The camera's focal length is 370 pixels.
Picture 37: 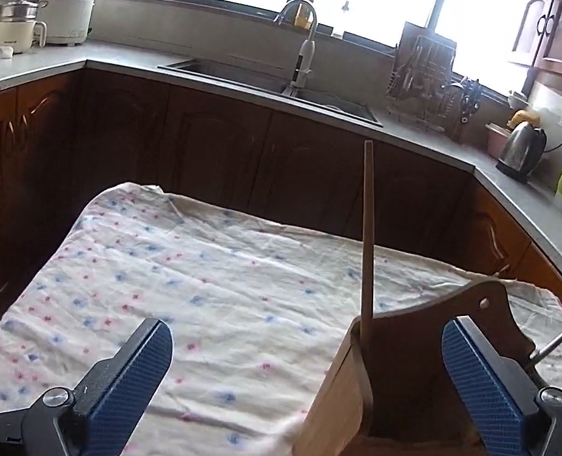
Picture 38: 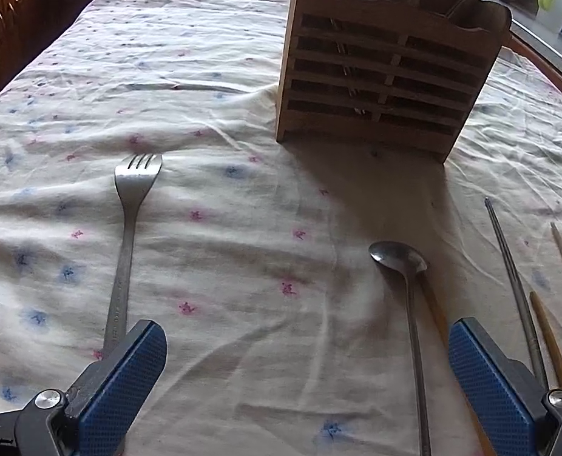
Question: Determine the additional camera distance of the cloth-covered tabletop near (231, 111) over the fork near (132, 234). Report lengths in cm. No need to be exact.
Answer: 9

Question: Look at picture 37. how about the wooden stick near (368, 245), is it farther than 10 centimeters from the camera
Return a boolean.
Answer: True

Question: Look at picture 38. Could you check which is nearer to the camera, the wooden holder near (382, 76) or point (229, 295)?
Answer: point (229, 295)

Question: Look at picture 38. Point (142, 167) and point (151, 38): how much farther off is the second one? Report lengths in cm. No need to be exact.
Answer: 15

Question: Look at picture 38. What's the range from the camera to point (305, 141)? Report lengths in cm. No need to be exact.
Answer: 27

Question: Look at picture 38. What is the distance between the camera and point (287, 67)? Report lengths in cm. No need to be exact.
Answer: 23

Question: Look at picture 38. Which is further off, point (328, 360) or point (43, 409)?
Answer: point (328, 360)

